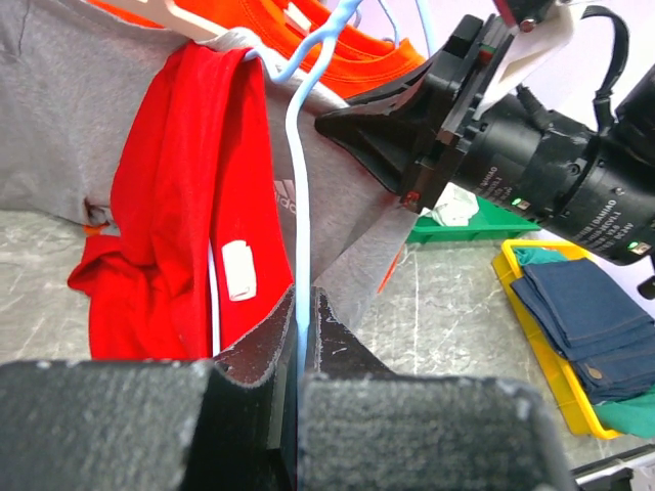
How far away from the viewer does point <108, 246> sit?

50.1 cm

Please tell me the depth of point <496, 157> as seen from the camera.

20.6 cm

Point <67, 325> vs point <514, 186>: is the first one nearer the camera?

No

What distance is point <282, 31> from the camera at?

38.1 cm

Distance of point <547, 293> from the lens?

71.7 cm

What distance is point <176, 24> from the camera at?

26.8 cm

I want to know how far point <176, 24> is from point <282, 31>.

13.9 cm

